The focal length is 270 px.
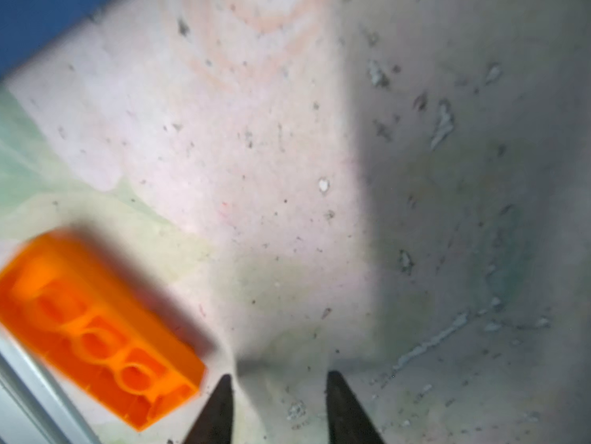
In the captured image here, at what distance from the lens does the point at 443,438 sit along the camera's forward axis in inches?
4.54

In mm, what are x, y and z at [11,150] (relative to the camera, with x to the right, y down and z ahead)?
(-80, -19, 70)

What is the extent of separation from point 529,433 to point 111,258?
17.7 centimetres

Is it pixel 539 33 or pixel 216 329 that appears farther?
pixel 216 329

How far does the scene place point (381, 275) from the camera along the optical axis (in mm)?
88

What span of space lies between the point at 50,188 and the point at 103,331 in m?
0.043

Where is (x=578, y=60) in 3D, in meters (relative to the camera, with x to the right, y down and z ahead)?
(0.068, -0.037, 0.071)

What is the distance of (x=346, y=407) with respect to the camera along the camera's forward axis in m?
0.075

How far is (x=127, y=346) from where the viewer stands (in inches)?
3.14

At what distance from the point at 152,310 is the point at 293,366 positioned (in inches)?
2.14

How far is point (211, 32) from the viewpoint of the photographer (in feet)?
0.211

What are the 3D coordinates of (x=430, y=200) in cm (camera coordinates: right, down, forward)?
(3.9, -0.6, 8.1)

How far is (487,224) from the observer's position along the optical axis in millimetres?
84

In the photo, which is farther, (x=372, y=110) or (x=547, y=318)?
(x=547, y=318)

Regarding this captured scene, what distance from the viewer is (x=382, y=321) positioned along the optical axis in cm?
9.4

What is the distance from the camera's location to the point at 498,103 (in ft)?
0.241

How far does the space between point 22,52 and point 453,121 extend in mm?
109

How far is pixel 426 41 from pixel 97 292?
0.107 m

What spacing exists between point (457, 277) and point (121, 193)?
0.107 meters

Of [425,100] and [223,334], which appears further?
[223,334]

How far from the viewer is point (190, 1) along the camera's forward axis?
0.062 meters
